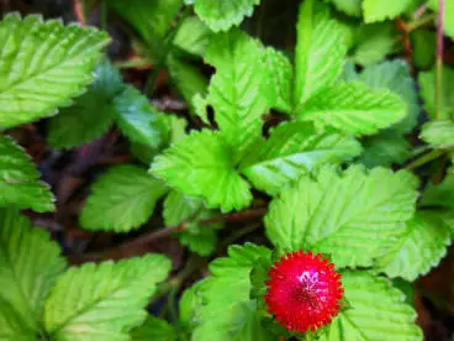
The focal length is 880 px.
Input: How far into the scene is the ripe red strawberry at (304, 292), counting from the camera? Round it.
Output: 5in
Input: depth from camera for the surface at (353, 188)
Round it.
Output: 6in
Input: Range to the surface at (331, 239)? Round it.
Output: 6in
